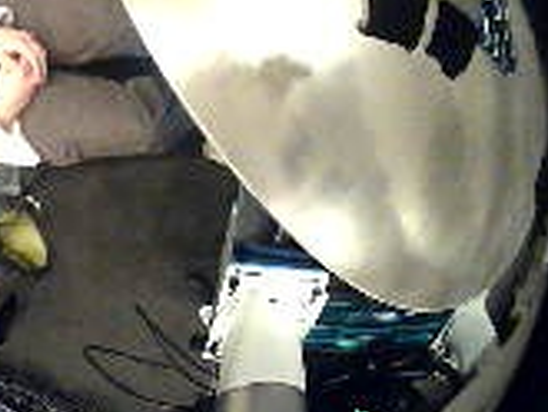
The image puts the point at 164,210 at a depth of 104.7 centimeters.
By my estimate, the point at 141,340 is 135.6 centimeters from the camera.
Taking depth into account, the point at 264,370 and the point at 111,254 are 116.8 centimeters apart.
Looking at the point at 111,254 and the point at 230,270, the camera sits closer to the point at 230,270.
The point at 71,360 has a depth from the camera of 142.9 centimeters.
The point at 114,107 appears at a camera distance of 34.5 centimeters.
